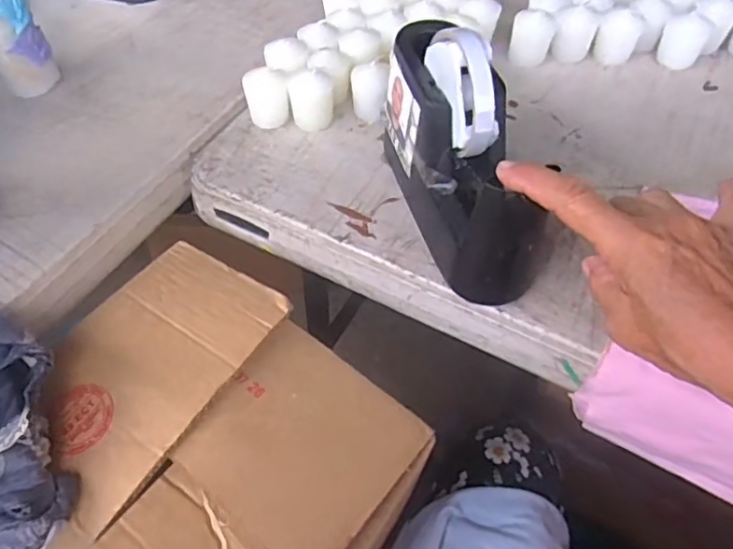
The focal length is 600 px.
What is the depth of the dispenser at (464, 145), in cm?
39.8
